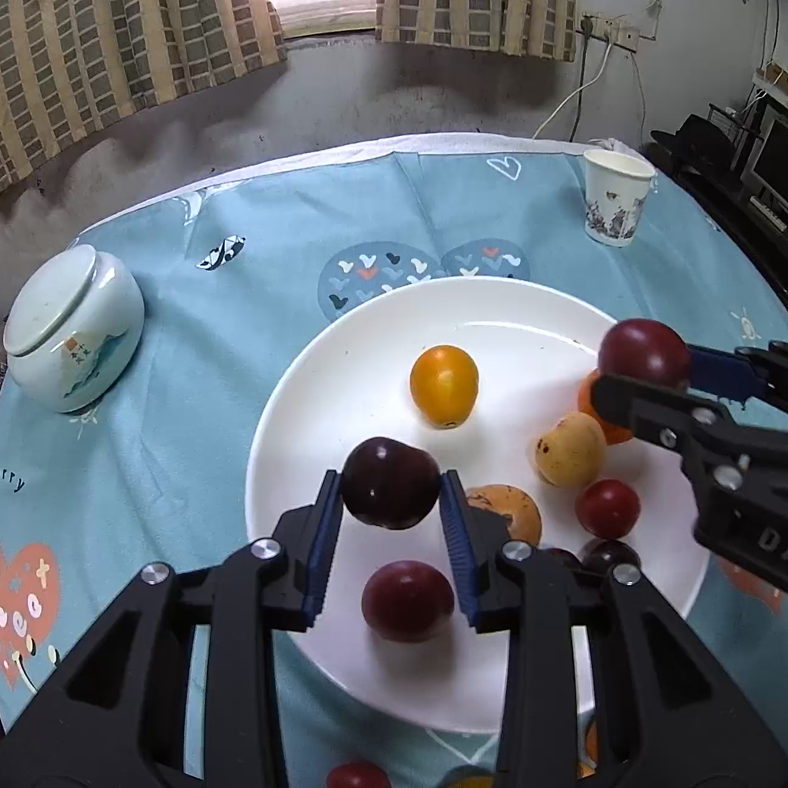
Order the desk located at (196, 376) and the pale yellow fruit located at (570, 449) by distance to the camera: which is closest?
pale yellow fruit
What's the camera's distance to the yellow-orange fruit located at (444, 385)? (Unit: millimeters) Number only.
183
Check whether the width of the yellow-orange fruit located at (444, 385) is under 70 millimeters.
Yes
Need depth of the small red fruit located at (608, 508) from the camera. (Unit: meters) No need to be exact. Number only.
0.15
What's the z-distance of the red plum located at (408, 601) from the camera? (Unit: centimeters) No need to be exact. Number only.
13
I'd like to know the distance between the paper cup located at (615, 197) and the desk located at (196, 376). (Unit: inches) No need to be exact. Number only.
14
